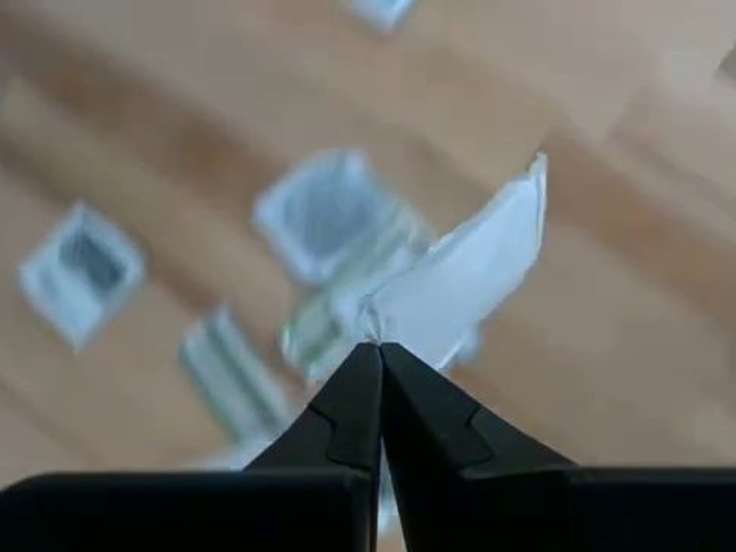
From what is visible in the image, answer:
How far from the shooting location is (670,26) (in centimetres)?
22.0

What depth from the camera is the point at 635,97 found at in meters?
0.222

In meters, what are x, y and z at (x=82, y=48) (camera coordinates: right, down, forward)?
(-0.148, -0.118, 0.246)

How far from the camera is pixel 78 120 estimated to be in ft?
0.806

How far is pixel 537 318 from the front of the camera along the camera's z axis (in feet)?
0.736

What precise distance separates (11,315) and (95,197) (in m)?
0.078

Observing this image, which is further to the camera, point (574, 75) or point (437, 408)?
point (574, 75)

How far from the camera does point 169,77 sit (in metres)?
0.241

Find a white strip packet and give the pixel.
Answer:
[466,276]

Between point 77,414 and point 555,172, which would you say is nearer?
point 555,172

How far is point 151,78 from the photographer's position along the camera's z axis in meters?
0.242

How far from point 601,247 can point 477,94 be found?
8.7 centimetres

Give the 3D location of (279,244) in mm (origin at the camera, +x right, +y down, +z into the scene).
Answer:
(-42, -15, 234)

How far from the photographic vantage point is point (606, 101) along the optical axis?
0.223 meters

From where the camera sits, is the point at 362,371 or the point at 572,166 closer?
the point at 362,371

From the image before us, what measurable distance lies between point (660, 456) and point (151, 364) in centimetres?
23.7

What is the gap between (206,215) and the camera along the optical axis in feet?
0.784
